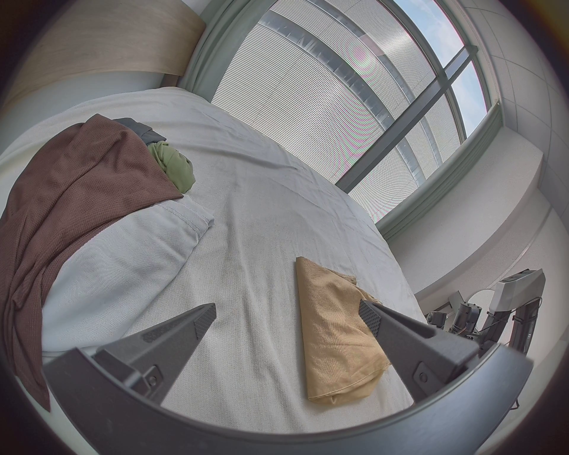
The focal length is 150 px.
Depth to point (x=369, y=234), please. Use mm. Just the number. 928
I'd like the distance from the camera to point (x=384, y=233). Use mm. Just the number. 1690
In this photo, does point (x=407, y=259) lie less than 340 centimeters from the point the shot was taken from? Yes.
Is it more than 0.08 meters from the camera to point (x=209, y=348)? Yes.
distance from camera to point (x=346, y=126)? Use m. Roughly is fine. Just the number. 1.07
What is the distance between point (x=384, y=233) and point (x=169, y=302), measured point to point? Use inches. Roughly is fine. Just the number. 81
